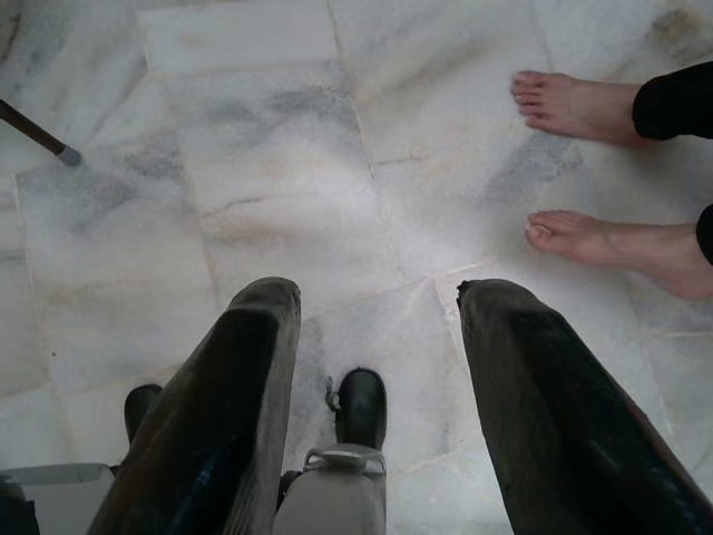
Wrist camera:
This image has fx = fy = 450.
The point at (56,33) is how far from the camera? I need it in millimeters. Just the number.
729
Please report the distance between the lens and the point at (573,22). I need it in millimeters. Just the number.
712
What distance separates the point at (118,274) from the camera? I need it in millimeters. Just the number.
674
